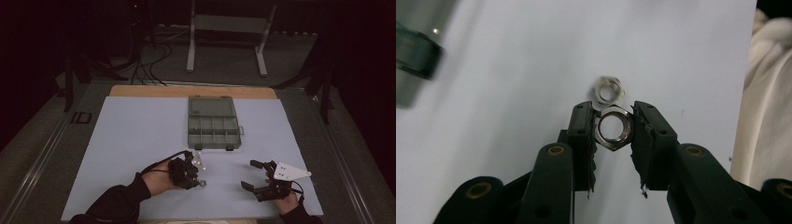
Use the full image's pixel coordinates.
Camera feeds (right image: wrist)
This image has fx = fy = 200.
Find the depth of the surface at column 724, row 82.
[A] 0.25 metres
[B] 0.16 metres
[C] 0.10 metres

[B]

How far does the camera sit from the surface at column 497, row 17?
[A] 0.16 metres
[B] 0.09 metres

[A]

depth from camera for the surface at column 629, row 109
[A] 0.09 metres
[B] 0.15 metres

[B]

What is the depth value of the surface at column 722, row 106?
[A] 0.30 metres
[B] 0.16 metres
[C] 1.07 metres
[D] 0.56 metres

[B]

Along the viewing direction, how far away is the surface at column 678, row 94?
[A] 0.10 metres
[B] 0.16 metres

[B]

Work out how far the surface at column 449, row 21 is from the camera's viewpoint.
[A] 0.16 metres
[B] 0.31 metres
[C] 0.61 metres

[A]

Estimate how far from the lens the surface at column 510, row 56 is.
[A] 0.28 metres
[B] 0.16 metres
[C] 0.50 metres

[B]

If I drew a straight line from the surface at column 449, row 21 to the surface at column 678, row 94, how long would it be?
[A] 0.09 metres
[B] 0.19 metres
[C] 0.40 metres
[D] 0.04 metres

[B]

